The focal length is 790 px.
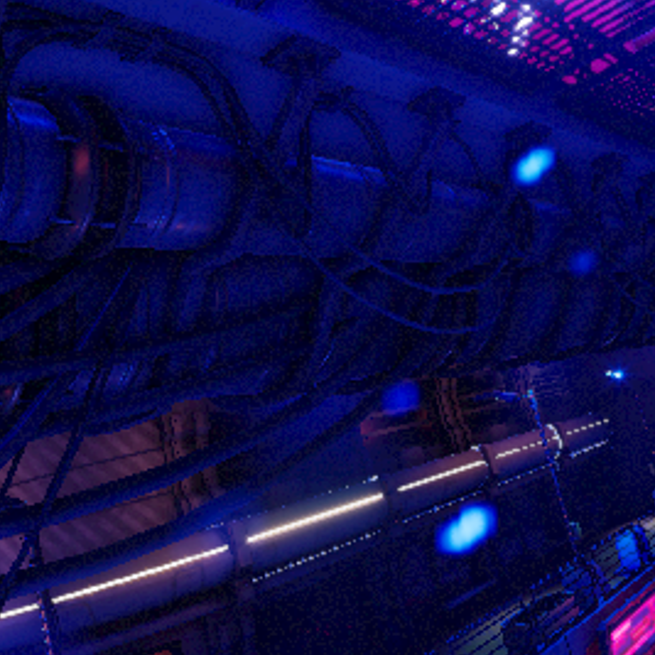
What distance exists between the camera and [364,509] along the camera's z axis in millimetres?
20820

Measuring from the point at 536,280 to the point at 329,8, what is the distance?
6.15m

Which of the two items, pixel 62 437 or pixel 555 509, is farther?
pixel 555 509

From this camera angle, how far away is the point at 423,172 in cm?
664

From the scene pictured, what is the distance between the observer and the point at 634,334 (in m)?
13.9

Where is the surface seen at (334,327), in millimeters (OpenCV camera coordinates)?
(140, -1, 7786)

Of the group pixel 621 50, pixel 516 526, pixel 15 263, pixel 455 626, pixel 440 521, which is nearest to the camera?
pixel 15 263

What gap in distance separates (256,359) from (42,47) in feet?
9.62

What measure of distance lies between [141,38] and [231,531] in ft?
47.0

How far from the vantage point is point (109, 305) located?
19.9ft

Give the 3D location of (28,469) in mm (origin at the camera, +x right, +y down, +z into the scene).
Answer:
(-5944, 2971, 18317)

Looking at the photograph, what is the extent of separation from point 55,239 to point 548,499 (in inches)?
1034

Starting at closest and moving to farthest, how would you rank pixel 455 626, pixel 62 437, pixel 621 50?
pixel 621 50, pixel 62 437, pixel 455 626

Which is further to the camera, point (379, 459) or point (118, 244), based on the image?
point (379, 459)

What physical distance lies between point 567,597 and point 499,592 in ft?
25.1

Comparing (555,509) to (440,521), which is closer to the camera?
(440,521)

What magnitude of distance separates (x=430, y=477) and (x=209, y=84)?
18666 millimetres

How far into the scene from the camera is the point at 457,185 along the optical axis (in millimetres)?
8257

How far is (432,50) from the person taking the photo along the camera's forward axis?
6.30m

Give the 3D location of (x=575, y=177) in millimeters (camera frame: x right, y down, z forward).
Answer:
(3207, -1932, 9647)

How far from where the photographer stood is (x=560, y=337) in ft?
36.4

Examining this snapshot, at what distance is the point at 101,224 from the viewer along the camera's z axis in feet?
17.4

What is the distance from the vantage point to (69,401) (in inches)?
250
